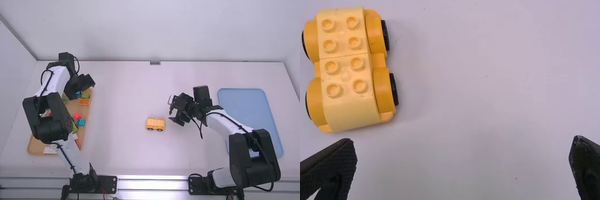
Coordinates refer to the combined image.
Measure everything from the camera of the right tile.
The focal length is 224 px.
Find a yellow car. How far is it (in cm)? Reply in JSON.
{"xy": [346, 108], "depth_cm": 14.7}
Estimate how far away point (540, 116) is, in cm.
21.3
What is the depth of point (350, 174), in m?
0.09
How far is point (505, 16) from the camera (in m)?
0.24
